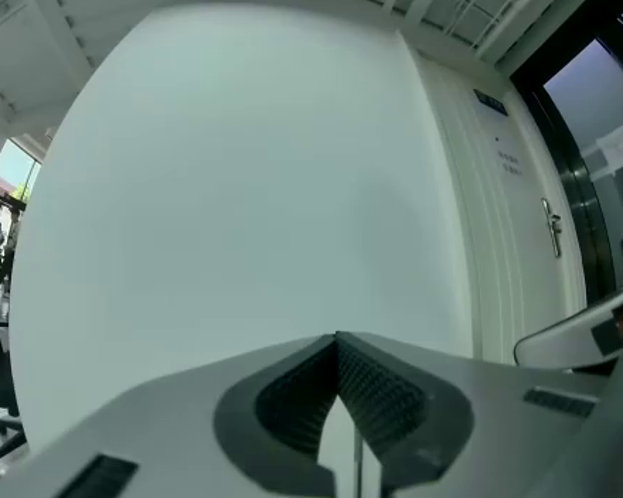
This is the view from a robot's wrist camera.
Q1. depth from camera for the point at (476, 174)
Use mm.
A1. About 770 millimeters

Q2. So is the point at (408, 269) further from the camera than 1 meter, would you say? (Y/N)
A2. N

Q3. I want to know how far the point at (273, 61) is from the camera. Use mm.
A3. About 664 millimeters

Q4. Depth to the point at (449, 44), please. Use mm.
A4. About 1027 millimeters

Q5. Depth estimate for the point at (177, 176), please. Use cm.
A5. About 52.4 centimeters

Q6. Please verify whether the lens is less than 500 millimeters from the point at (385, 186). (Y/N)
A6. N

